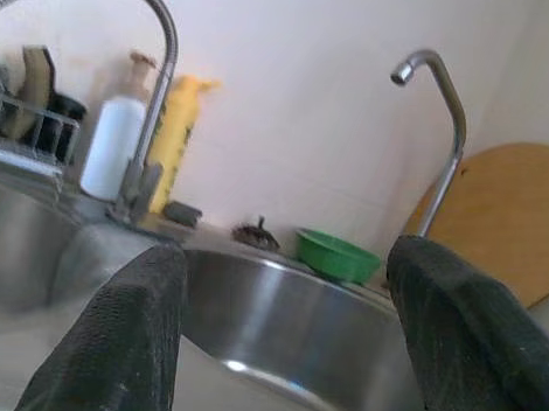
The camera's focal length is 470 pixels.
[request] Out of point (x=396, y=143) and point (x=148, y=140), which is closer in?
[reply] point (x=148, y=140)
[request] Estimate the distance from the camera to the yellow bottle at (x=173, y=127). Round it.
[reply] 0.61 m
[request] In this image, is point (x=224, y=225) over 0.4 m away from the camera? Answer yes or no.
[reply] yes
